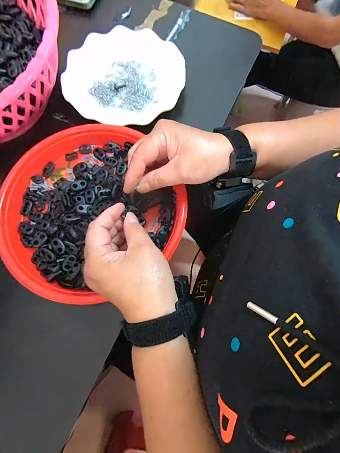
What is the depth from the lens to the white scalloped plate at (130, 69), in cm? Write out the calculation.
Edge pixels: (60, 77), (185, 77)
Actual size across the line of sight ≈ 20.3 cm
Size in the image = 185 - 60 = 125 px
Focal length ≈ 230 px
Distance = focal length * actual size / size in the image = 230 * 20.3 / 125 = 37.4 cm
